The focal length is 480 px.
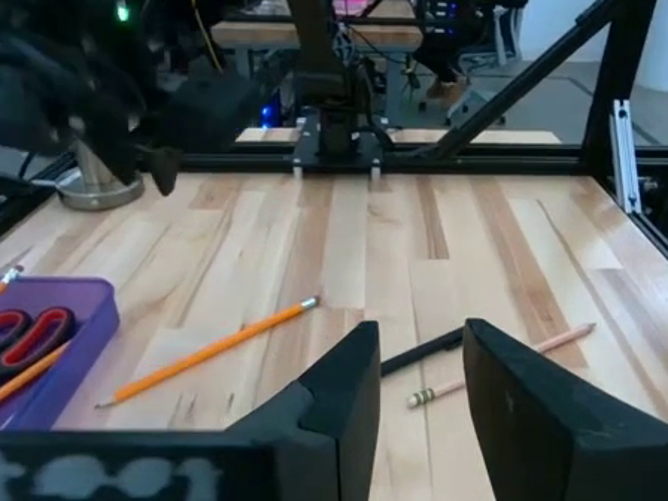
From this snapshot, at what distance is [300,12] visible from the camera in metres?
0.53

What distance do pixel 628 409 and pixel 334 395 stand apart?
0.134 feet

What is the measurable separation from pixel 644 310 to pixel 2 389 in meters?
0.52

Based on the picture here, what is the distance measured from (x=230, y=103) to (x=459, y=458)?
0.864ft

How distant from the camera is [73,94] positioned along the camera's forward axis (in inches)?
10.10

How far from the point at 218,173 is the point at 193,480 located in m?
0.68

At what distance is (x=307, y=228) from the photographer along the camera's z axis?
561 millimetres

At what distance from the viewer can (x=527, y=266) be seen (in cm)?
48.1

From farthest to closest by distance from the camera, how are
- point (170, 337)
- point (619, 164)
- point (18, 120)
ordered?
1. point (619, 164)
2. point (170, 337)
3. point (18, 120)

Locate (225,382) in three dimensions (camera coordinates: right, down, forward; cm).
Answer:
(-8.0, 9.9, 37.0)

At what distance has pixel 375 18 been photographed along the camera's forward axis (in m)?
2.00

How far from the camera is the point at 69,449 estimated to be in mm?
37

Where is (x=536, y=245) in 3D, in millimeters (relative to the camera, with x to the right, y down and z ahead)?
(223, -6, 514)

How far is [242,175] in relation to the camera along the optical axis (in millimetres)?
691

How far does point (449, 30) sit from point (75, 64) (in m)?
2.46

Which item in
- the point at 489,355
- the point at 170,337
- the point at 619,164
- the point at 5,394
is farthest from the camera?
the point at 619,164

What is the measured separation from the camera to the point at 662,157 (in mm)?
665

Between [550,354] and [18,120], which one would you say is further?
[550,354]

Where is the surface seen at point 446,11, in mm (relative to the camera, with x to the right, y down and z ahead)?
(562, -1191, 2366)

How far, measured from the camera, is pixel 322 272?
1.598 feet

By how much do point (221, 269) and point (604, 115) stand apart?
0.53 m

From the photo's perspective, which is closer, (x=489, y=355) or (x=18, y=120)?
(x=489, y=355)

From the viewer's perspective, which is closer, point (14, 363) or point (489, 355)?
point (489, 355)
